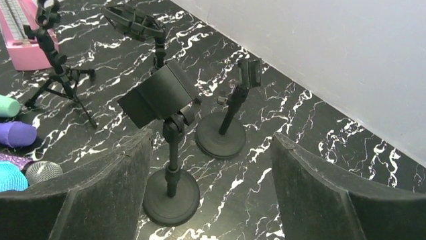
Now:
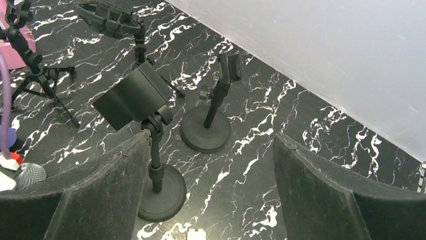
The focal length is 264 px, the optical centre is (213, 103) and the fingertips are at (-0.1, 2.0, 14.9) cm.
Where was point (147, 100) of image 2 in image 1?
[173, 97]
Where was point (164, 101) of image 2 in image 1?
[190, 98]
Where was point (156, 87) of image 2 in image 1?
[183, 84]
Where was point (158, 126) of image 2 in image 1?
[180, 126]
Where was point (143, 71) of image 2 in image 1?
[171, 68]
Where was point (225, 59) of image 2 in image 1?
[246, 64]
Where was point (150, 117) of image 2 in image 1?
[173, 116]
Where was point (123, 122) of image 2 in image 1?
[146, 120]
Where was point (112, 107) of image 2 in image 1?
[137, 103]
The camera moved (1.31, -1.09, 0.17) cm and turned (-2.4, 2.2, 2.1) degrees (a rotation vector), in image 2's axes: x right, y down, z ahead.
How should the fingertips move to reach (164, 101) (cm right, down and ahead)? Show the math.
Match in image 1: (190, 98)
Lens distortion: small
Without the rotation = (190, 98) rotated by (2.4, -2.2, -2.1) degrees = (179, 88)
Disparity in x = 179 - 164 = 15 px
Pixels from centre = 179 - 213 = -34 px
Depth = (focal length * move right - pixels from centre * move ahead) / disparity = (264 * 1.31 - (-34) * 0.17) / 15 = (345.84 - (-5.78)) / 15 = 351.62 / 15 = 23.4 cm
Right of the camera = (x - centre x) * depth / focal length = (164 - 213) * 23.4 / 264 = -4.3 cm
Down from the camera = (y - centre y) * depth / focal length = (101 - 103) * 23.4 / 264 = -0.2 cm
Offset = (right, down, depth) - fingertips = (-4.3, -0.2, 23.4) - (-0.1, 2.0, 14.9) = (-4.2, -2.2, 8.5) cm
Would closing now pinch that exact spot? no
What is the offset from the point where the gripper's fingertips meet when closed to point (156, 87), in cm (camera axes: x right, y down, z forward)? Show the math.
Match in image 1: (183, 84)
Lens distortion: small
Without the rotation = (183, 84) rotated by (2.4, -2.2, -2.1) degrees = (172, 74)
Disparity in x = 172 - 156 = 16 px
Pixels from centre = 172 - 213 = -41 px
Depth = (focal length * move right - pixels from centre * move ahead) / disparity = (264 * 1.31 - (-41) * 0.17) / 16 = (345.84 - (-6.97)) / 16 = 352.81 / 16 = 22.1 cm
Right of the camera = (x - centre x) * depth / focal length = (156 - 213) * 22.1 / 264 = -4.8 cm
Down from the camera = (y - centre y) * depth / focal length = (87 - 103) * 22.1 / 264 = -1.3 cm
Offset = (right, down, depth) - fingertips = (-4.8, -1.3, 22.1) - (-0.1, 2.0, 14.9) = (-4.7, -3.3, 7.2) cm
Would closing now pinch that exact spot? no
